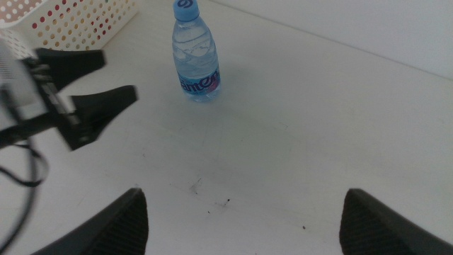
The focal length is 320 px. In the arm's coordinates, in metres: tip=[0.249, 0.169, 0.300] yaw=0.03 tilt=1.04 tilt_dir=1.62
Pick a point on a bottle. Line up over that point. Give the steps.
Bottle: pixel (196, 57)
Going straight down, the gripper lands: below the image
Error right in the image ≈ -0.056 m
Error up in the image ≈ 0.316 m
Image right, in the arm's axes = (cos(yaw), sin(yaw)) = (cos(0.03), sin(0.03)) = (1.000, 0.030)
Image up, in the arm's axes = (-sin(yaw), cos(yaw)) = (-0.030, 1.000)
Move = error right × image right + error up × image up = -0.056 × (1.000, 0.030) + 0.316 × (-0.030, 1.000) = (-0.065, 0.314) m
Goal = tip + move = (0.249, 0.169) + (-0.065, 0.314) = (0.184, 0.483) m
Length of the move = √((-0.065)² + 0.314²) = 0.321 m
Lined up to begin with (within 0.02 m)? 0.321 ≥ 0.02, so no
